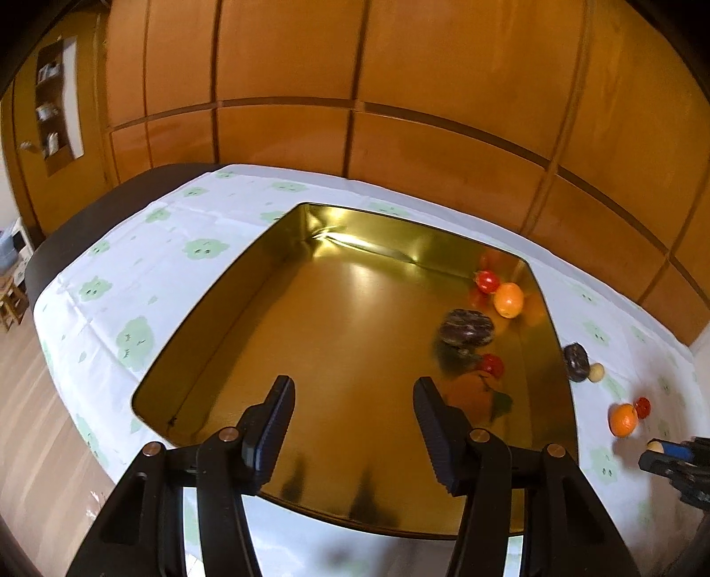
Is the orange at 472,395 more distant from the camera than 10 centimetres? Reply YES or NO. YES
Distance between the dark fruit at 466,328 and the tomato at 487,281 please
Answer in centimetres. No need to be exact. approx. 11 centimetres
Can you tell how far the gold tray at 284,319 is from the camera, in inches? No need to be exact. approx. 9 inches
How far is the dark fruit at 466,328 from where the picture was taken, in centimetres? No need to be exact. approx. 20 centimetres
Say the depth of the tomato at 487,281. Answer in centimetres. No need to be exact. approx. 28 centimetres
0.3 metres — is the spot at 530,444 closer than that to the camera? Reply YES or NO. YES
